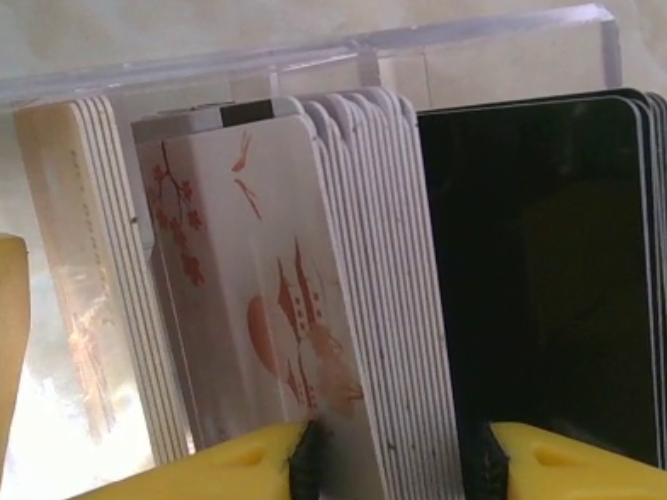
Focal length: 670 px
1. Depth estimate for the spot at pixel (4, 68), please.
It's 0.131 metres away.
2. Estimate the real-world distance between the spot at pixel (584, 104) and the spot at pixel (599, 352).
It's about 0.034 metres.
3. Estimate how far from the lens the spot at pixel (342, 371) is.
Approximately 0.085 metres.
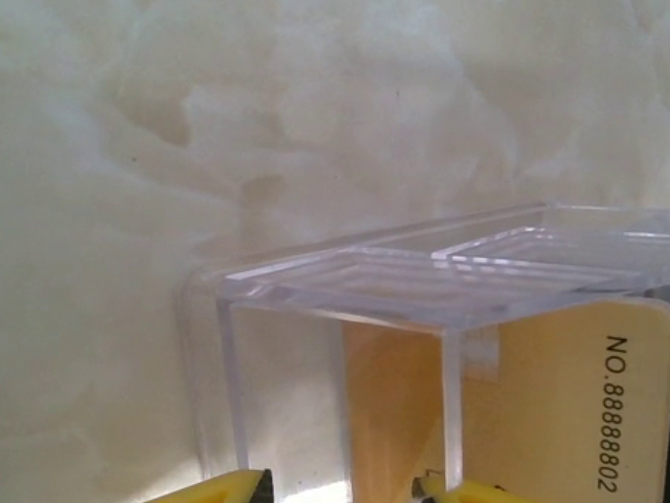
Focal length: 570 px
4. Depth estimate for the spot at pixel (605, 193), please.
It's 0.157 metres away.
5. Estimate the real-world distance between the spot at pixel (235, 146) and the spot at pixel (146, 420).
It's about 0.049 metres.
6. Estimate how far from the lens the spot at pixel (146, 420) is.
Approximately 0.095 metres.
